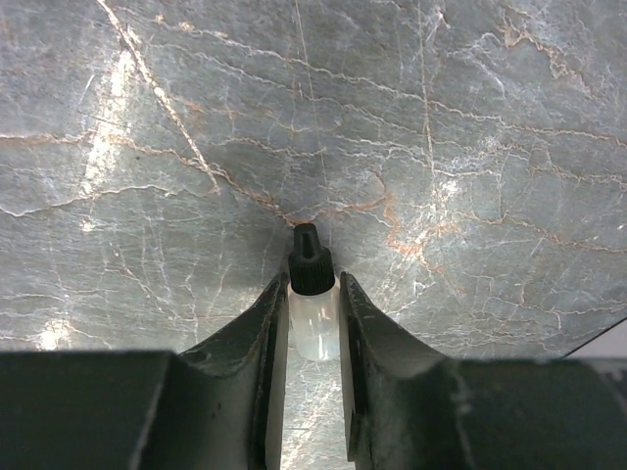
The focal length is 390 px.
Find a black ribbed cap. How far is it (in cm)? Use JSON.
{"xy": [312, 276], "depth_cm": 13.5}
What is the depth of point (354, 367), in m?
0.089
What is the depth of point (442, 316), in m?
0.177
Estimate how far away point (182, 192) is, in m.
0.129
